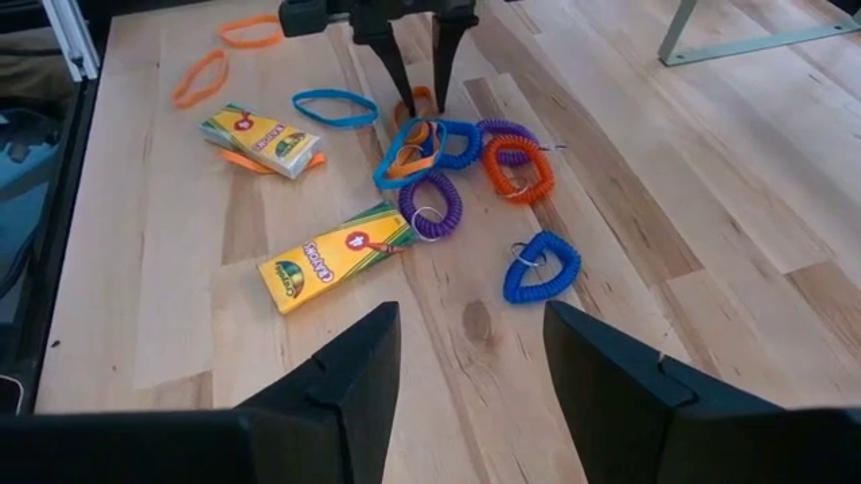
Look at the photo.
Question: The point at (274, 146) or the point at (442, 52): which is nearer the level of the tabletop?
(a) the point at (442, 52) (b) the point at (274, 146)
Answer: b

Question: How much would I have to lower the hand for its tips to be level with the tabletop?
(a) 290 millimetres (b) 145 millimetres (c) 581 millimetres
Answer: b

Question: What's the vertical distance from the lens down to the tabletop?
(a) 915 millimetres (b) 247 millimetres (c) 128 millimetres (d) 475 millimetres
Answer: b

